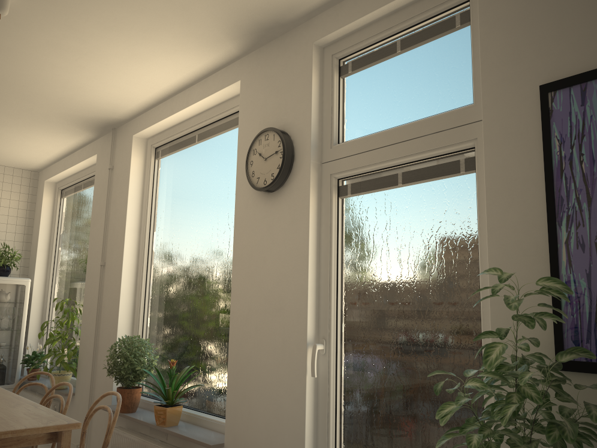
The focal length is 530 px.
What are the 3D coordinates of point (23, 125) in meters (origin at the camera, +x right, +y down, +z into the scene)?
(-2.50, -0.90, 4.80)

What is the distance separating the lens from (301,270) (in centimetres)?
276

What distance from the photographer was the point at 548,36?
1947 mm

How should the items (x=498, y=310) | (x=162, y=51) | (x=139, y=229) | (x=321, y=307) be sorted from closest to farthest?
(x=498, y=310)
(x=321, y=307)
(x=162, y=51)
(x=139, y=229)

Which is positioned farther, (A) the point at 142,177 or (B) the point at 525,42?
(A) the point at 142,177

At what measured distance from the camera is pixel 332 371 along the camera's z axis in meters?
2.65

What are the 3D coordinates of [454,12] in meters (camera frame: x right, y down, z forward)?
(0.71, -0.96, 2.41)

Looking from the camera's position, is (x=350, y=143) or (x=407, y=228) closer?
(x=407, y=228)

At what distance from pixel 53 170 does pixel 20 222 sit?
782 millimetres

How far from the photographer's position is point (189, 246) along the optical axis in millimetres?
3961

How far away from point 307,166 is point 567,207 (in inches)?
53.8

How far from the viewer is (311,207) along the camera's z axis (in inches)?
110

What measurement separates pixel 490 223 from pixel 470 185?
27 cm

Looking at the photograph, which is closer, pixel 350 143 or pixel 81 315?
pixel 350 143

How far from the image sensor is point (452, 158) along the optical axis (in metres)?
2.32

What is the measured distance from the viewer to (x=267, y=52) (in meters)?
3.25

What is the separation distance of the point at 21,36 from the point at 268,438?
2774 millimetres

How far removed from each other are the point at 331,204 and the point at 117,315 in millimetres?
2406

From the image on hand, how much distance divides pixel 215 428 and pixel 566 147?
2.62 meters

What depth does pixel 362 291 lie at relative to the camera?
102 inches

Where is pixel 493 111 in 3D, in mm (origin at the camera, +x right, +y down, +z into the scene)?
(760, -437, 2070)

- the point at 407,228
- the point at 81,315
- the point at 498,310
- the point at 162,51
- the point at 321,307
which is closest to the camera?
the point at 498,310

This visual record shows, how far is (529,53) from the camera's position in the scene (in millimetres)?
1992
